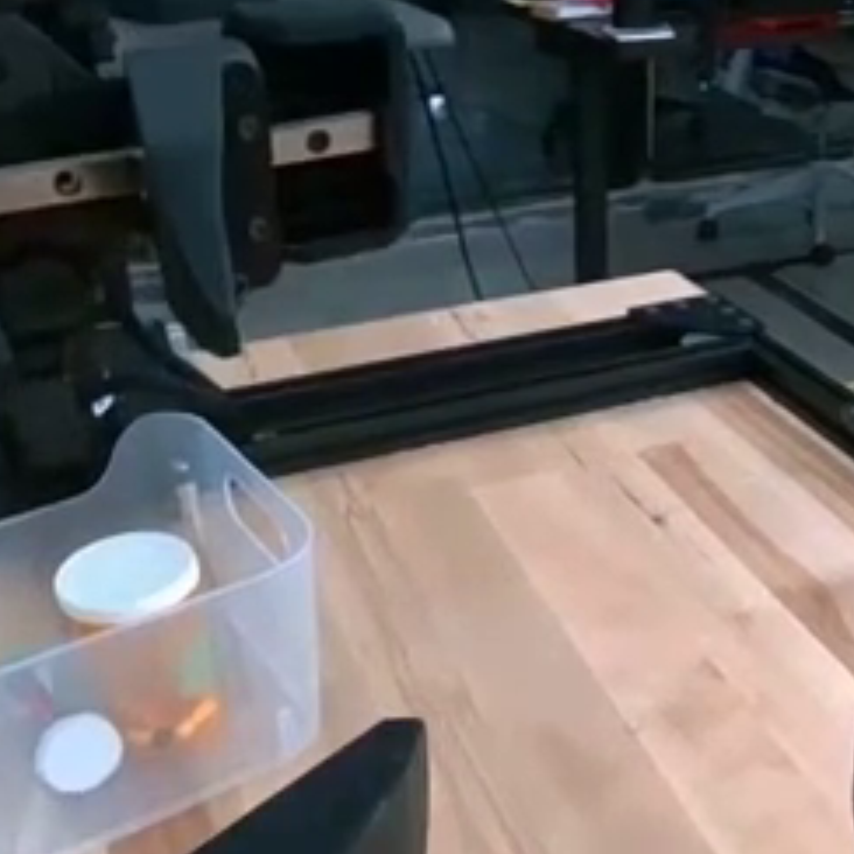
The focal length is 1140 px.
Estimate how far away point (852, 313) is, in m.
3.027
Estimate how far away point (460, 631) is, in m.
0.455
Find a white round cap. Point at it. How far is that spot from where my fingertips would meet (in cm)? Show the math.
Where the fingertips would meet: at (662, 760), depth ≈ 10.9 cm
White round cap: at (127, 579), depth ≈ 36.4 cm
Ahead = object depth - fingertip depth = 36.4 - 10.9 = 25.5 cm
Right of the fingertips ≈ -14.7 cm
Down from the fingertips ≈ -1.5 cm
Total distance = √(ahead² + right² + down²) = √(25.5² + (-14.7)² + (-1.5)²) = 29.5 cm
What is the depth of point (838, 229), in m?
3.444
